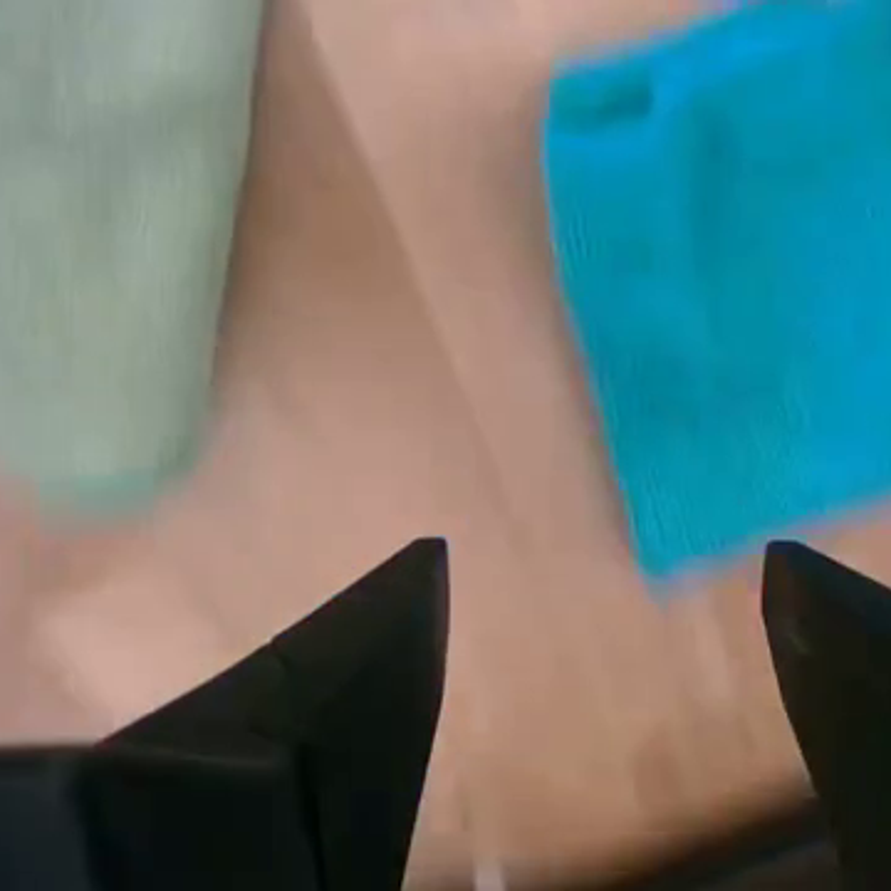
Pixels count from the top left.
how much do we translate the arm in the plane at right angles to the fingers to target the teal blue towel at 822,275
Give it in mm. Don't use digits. Right: sixty-two millimetres and up: twenty-two millimetres
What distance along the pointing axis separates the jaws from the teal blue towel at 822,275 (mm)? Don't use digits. One hundred seventeen millimetres
